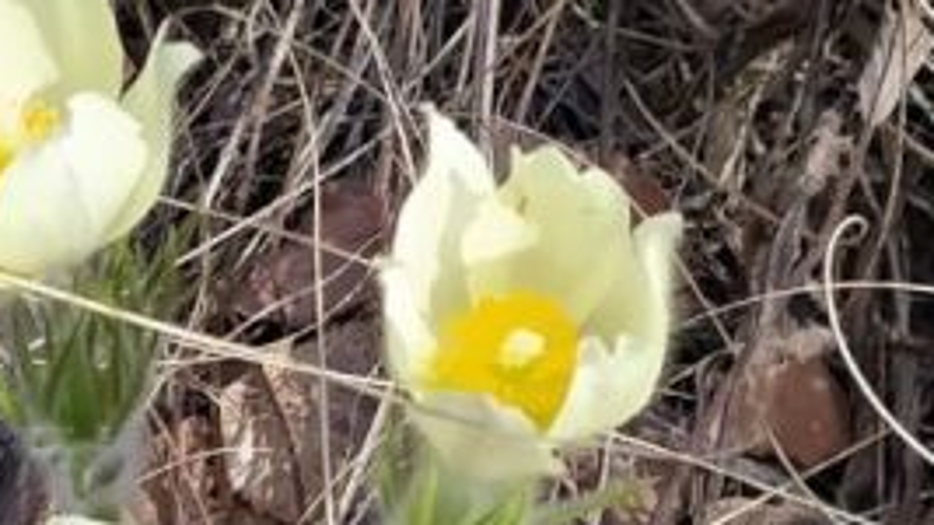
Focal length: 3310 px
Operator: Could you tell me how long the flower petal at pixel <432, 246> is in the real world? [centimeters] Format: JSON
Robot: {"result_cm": 3.2}
